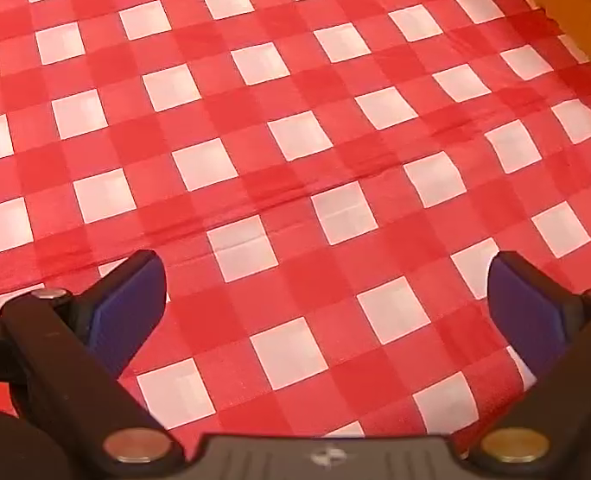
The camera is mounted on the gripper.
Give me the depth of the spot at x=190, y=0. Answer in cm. Roughly 38.8 cm from the viewpoint.
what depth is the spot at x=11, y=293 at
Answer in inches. 11.4 in.
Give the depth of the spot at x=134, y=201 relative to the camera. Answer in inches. Roughly 12.7 in.
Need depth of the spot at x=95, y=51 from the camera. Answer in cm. Close to 36.4 cm.
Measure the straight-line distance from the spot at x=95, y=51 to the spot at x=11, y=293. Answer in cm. ~15.9 cm
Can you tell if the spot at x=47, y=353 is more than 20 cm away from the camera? No
